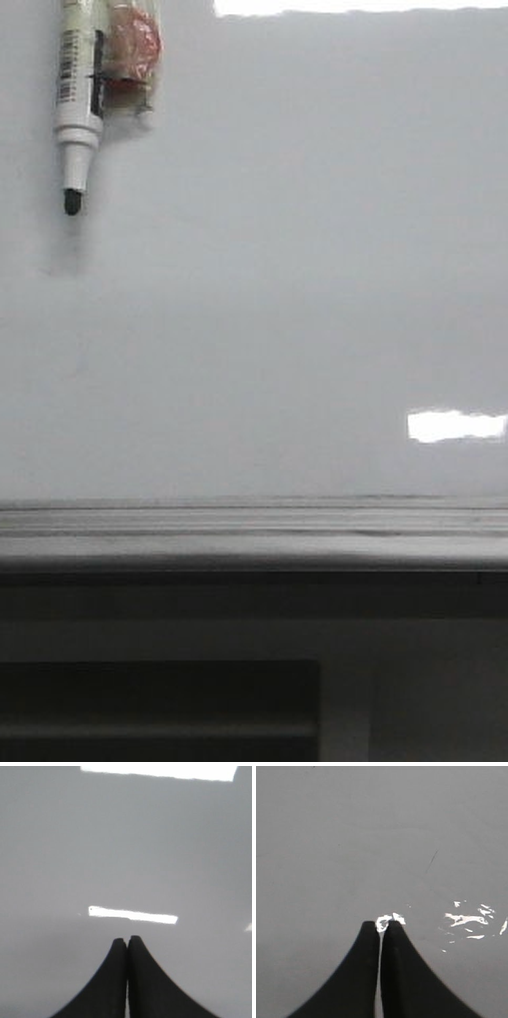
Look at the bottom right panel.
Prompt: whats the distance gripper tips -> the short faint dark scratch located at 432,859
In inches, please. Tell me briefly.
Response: 4.5 inches away.

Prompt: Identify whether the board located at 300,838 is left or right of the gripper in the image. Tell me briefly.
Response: Left, I think.

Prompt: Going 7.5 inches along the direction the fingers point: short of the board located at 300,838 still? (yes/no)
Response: No

